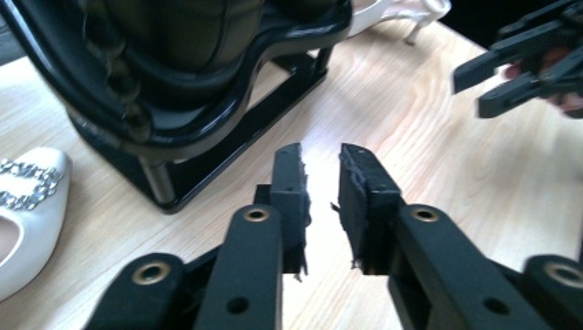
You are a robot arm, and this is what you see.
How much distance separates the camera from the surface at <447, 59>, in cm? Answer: Estimated at 47.4 cm.
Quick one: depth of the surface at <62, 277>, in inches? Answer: Approximately 8.9 in.
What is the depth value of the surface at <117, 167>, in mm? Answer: Close to 269 mm.
